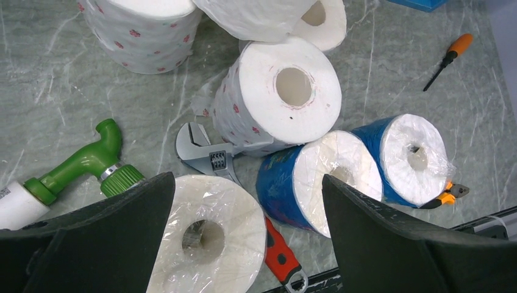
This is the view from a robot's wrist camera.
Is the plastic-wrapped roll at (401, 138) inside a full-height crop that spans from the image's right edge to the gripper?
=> Yes.
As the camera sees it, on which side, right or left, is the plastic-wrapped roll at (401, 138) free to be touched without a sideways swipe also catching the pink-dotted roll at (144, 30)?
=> Right.
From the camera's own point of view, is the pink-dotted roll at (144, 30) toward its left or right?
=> Left.
